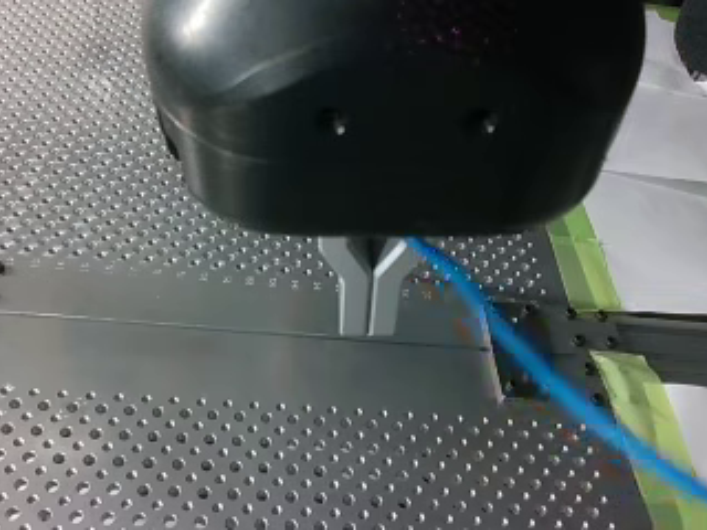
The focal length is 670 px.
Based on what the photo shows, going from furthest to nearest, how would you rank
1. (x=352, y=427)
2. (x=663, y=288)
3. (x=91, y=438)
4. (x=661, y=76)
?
1. (x=661, y=76)
2. (x=663, y=288)
3. (x=352, y=427)
4. (x=91, y=438)

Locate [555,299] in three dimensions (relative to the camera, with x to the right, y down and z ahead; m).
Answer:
(0.187, 0.032, 0.632)

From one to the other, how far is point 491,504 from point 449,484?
0.105 ft

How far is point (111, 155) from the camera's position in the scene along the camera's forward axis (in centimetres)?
66.0

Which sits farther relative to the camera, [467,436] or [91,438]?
[467,436]

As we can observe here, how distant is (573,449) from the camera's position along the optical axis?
0.525 m

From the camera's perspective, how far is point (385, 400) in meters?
0.525

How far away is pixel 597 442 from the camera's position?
21.03 inches

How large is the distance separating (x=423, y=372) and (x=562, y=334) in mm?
140

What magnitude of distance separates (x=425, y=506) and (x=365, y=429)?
7.0 centimetres

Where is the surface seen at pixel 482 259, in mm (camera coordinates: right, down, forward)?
(123, -5, 650)

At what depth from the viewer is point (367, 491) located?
0.471 metres

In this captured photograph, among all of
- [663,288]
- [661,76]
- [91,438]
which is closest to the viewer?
[91,438]

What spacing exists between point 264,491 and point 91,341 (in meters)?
0.181

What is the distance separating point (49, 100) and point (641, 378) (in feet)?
2.088

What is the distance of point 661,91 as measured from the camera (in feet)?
3.178

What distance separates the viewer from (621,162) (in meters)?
0.799

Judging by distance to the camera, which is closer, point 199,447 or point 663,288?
point 199,447

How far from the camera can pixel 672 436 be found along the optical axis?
0.546 m

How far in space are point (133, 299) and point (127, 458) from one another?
143 millimetres

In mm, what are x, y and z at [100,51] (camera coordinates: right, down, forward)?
(-293, -247, 774)

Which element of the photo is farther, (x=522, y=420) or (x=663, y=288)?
(x=663, y=288)

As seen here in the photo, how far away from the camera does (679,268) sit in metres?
0.691
